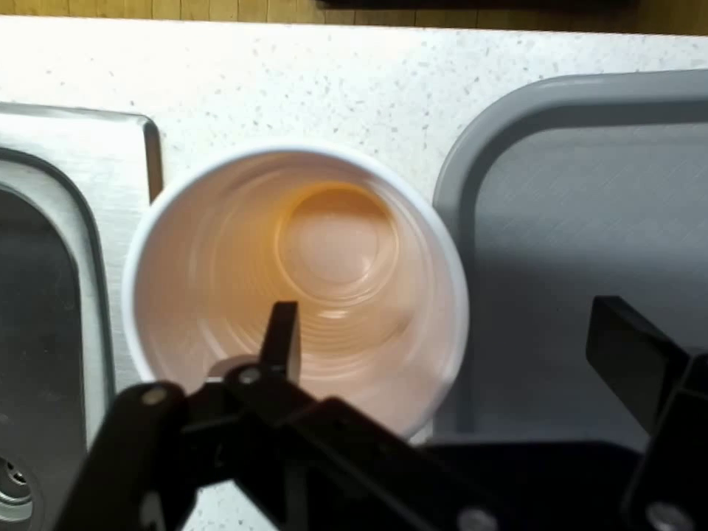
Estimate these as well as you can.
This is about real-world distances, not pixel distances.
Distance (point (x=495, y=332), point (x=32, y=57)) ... 10.0 in
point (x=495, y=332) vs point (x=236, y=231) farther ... point (x=495, y=332)
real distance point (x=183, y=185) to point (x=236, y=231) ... 2.3 in
